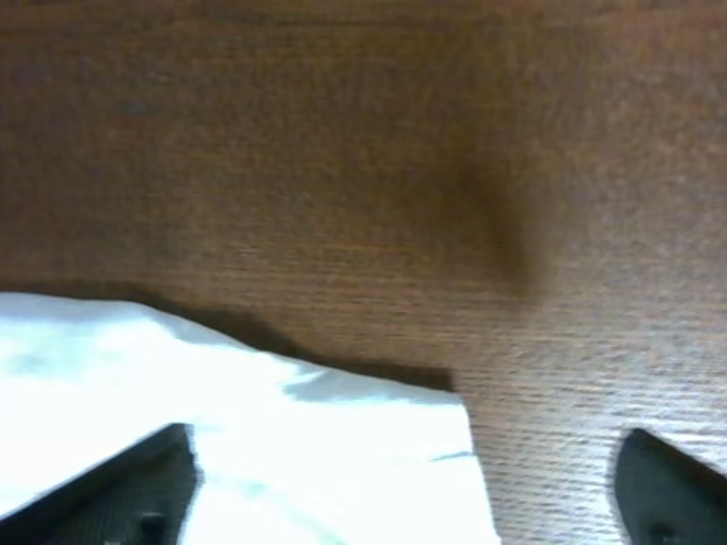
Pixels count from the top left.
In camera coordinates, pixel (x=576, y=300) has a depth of 12.0 cm.
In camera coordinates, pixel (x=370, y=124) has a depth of 11.9 cm.
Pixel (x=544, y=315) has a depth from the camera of 12.2 cm.
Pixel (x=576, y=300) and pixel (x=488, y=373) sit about 3.0 cm from each other.
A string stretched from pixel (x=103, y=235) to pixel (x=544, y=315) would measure 12.0 cm.
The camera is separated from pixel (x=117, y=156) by 13.4 cm.
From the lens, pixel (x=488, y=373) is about 12.9 cm away.
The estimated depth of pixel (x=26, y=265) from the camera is 14.7 cm.
